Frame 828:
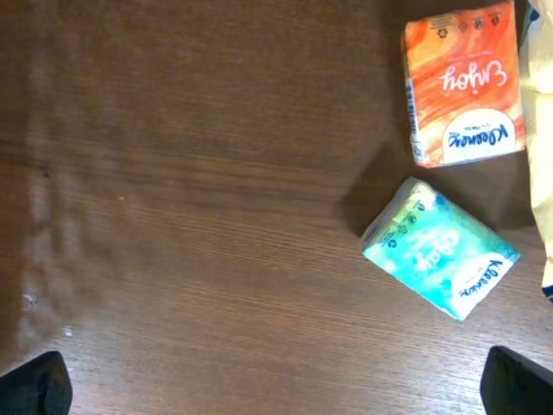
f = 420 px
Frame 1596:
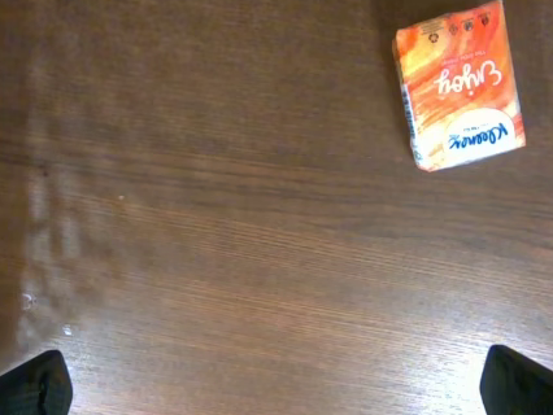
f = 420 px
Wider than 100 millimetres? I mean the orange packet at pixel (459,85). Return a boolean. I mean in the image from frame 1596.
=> false
